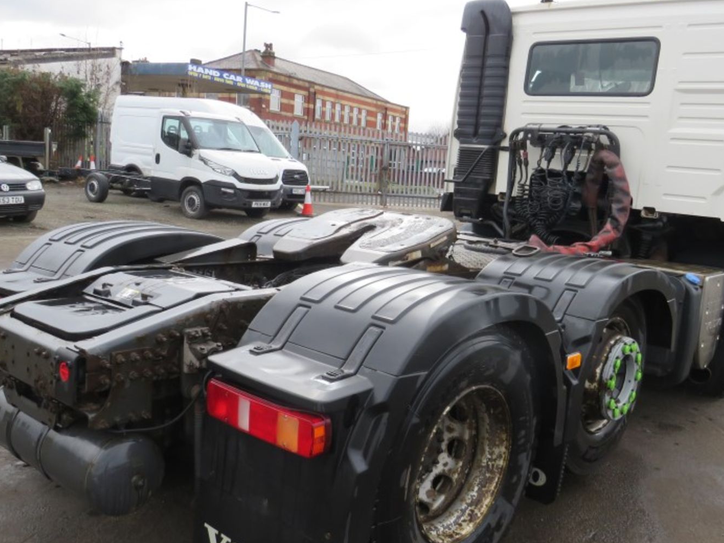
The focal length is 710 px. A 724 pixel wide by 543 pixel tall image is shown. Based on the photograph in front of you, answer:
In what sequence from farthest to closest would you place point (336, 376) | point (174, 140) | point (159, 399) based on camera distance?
point (174, 140)
point (159, 399)
point (336, 376)

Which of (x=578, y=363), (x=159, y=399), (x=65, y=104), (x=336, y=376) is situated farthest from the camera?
(x=65, y=104)

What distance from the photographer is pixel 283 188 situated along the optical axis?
608 inches

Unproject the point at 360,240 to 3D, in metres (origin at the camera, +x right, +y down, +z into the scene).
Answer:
(-0.01, -0.17, 3.86)

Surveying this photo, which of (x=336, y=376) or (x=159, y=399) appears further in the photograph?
(x=159, y=399)

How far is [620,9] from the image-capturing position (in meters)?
4.78

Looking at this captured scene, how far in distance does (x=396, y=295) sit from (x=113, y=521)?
1681 millimetres

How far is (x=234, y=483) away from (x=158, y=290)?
84cm

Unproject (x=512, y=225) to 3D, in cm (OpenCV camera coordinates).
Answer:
(111, -34, 514)

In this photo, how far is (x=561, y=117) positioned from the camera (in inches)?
196

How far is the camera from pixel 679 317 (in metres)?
4.08

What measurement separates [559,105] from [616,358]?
2.27 m

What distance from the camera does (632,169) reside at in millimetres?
4664

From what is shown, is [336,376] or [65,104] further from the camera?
[65,104]

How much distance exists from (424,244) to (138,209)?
1271 cm

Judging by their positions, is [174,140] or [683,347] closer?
[683,347]

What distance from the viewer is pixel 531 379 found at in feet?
9.19

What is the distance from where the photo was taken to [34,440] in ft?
8.19

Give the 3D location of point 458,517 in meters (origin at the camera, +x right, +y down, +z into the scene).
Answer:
(0.37, 0.94, 2.65)

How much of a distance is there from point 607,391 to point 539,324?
0.93 metres

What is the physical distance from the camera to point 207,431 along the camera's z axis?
7.69ft

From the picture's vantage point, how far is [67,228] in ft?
12.6

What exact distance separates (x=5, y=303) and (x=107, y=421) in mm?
744
